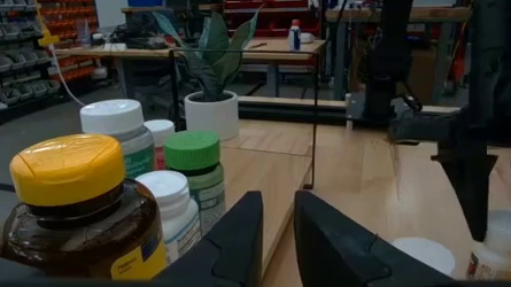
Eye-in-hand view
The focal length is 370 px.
* **fingertips to the white medicine bottle at (492, 265):** Right by 19.0 centimetres, down by 14.2 centimetres, forward by 15.9 centimetres
* **the white cap at (108, 116) left/right from fingers:** Left by 12.6 centimetres
* **claw tip to the yellow cap at (68, 170) distance:** 9.5 centimetres
